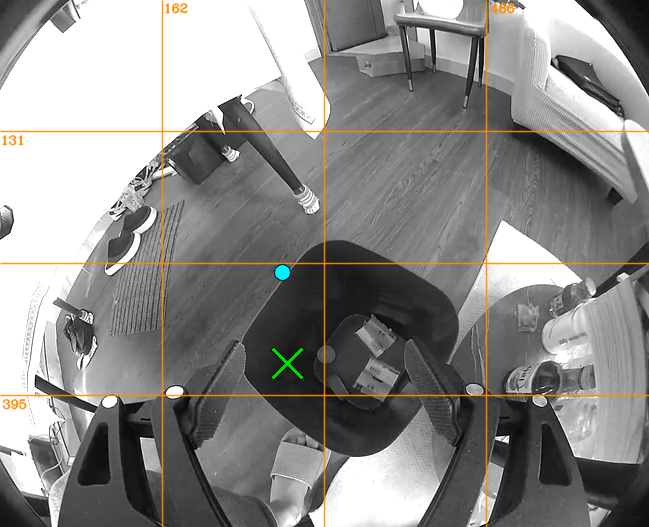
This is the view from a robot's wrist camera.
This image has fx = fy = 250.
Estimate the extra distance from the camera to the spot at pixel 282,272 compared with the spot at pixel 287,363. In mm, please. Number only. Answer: 230
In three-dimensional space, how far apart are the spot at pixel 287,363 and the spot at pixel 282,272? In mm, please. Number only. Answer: 287
